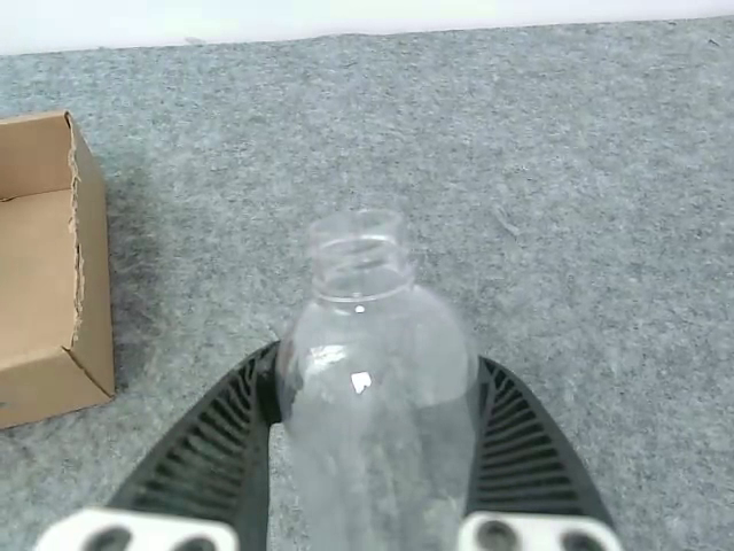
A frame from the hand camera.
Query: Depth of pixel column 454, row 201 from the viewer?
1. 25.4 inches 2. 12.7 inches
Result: 2. 12.7 inches
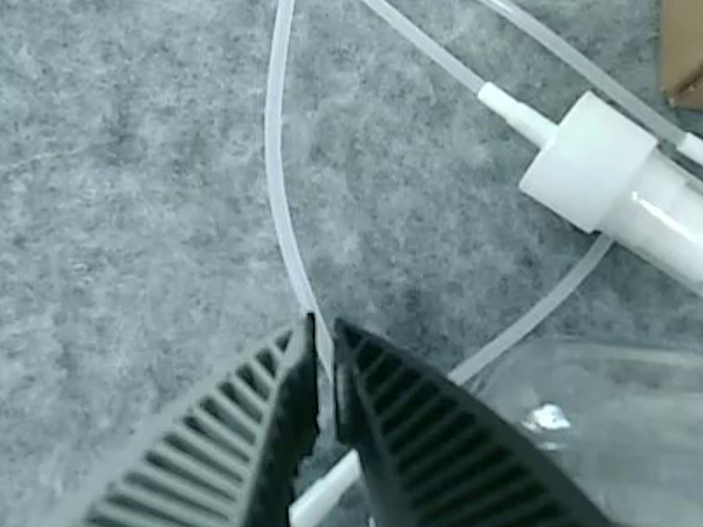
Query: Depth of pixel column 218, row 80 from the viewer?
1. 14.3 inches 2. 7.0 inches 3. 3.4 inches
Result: 2. 7.0 inches
